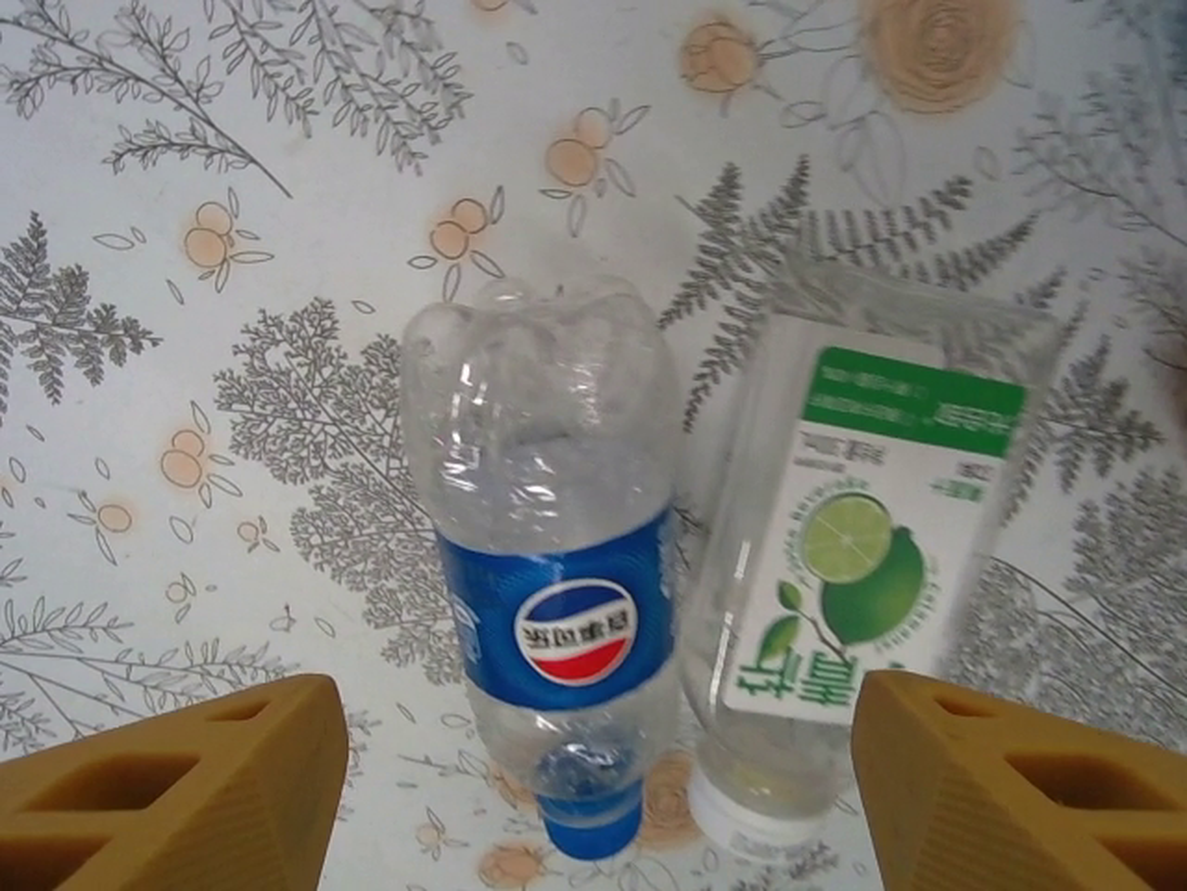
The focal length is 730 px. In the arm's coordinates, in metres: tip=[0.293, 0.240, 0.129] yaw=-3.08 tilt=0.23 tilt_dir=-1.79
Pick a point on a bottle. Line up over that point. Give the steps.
Bottle: at (542, 400)
Going straight down, the gripper lands at: (581, 550)
Gap right in the image ≈ -0.007 m
Gap up in the image ≈ 0.030 m
Image right, in the arm's axes = (cos(yaw), sin(yaw)) = (cos(-3.08), sin(-3.08)) = (-0.998, -0.062)
Image up, in the arm's axes = (-sin(yaw), cos(yaw)) = (0.062, -0.998)
Move = gap right · image right + gap up · image up = -0.007 · (-0.998, -0.062) + 0.030 · (0.062, -0.998) = (0.009, -0.030) m
New position = tip + move = (0.293, 0.240) + (0.009, -0.030) = (0.302, 0.210) m
Distance to move = √(0.009² + (-0.030)²) = 0.031 m
Lined up before the move (within 0.02 m)? 0.031 ≥ 0.02, so no
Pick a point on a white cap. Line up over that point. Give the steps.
White cap: at (752, 836)
Going straight down, the gripper lands at: (581, 550)
Gap right in the image ≈ 0.045 m
Gap up in the image ≈ -0.094 m
Image right, in the arm's axes = (cos(yaw), sin(yaw)) = (cos(-3.08), sin(-3.08)) = (-0.998, -0.062)
Image up, in the arm's axes = (-sin(yaw), cos(yaw)) = (0.062, -0.998)
Move = gap right · image right + gap up · image up = 0.045 · (-0.998, -0.062) + (-0.094) · (0.062, -0.998) = (-0.051, 0.091) m
New position = tip + move = (0.293, 0.240) + (-0.051, 0.091) = (0.242, 0.331) m
Distance to move = √((-0.051)² + 0.091²) = 0.104 m
Lined up before the move (within 0.02 m)? 0.104 ≥ 0.02, so no
